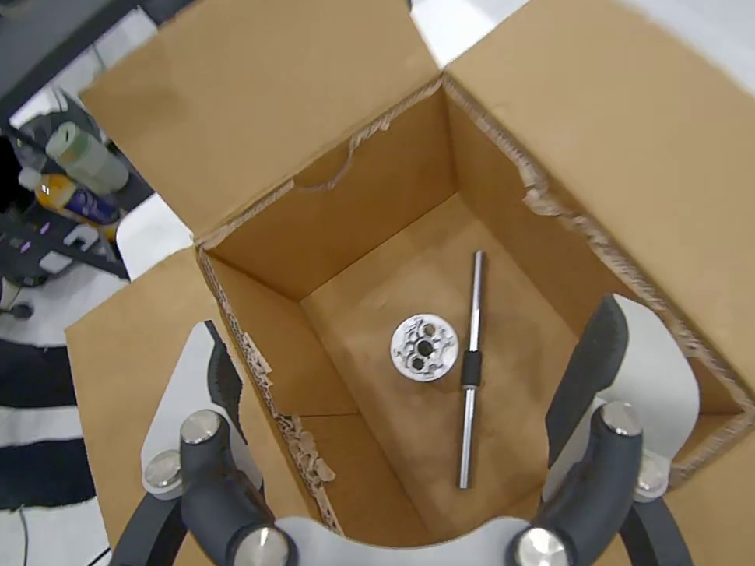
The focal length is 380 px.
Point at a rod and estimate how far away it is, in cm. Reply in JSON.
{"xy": [472, 356], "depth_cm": 36.0}
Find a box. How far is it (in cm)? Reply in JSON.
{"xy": [338, 180], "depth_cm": 31.4}
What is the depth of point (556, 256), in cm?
28.7
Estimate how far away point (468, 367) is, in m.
0.357
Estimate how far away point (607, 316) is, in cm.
9.3
